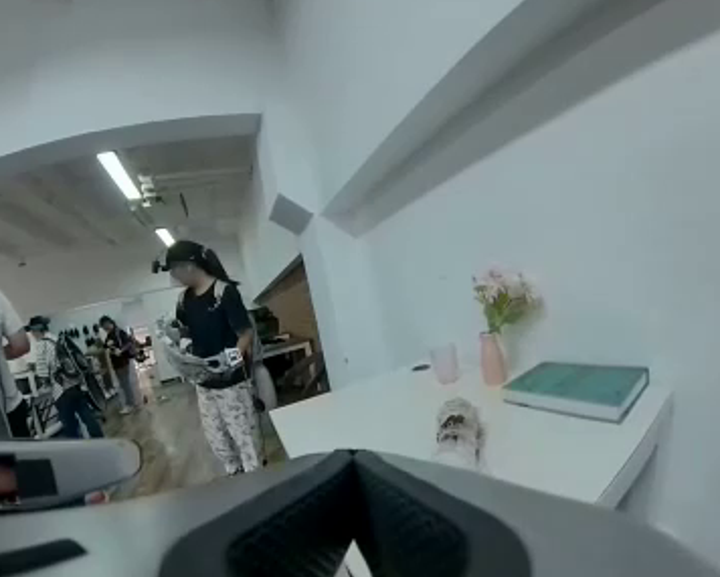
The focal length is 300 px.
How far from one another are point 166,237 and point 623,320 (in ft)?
17.91

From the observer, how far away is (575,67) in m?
0.46

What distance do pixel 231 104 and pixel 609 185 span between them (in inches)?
67.39

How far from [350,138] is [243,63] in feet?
3.53

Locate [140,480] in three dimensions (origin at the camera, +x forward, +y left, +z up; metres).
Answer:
(1.769, 1.689, -1.470)

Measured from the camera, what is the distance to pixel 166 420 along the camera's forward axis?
322.9 cm

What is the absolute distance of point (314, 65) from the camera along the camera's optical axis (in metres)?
1.20

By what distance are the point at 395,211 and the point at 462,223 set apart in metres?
0.35

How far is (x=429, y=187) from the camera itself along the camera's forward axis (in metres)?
0.95

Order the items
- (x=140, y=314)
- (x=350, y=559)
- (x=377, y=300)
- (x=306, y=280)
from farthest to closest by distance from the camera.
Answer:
(x=140, y=314)
(x=306, y=280)
(x=377, y=300)
(x=350, y=559)

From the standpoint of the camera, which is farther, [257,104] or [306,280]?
[306,280]

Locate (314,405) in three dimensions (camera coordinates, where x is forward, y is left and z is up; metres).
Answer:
(0.864, 0.136, -0.351)

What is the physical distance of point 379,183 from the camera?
122.4cm

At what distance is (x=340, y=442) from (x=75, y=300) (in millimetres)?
5463

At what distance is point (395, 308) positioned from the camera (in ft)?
4.29

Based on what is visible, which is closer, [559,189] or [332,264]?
[559,189]

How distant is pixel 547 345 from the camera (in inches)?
26.39

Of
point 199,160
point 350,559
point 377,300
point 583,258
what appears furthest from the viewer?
point 199,160

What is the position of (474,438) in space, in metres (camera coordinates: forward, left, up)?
(0.419, -0.176, -0.227)

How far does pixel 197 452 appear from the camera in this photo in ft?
7.26

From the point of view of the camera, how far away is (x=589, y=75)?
0.44 m

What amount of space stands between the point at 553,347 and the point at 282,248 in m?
2.35

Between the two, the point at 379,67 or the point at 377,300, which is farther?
the point at 377,300
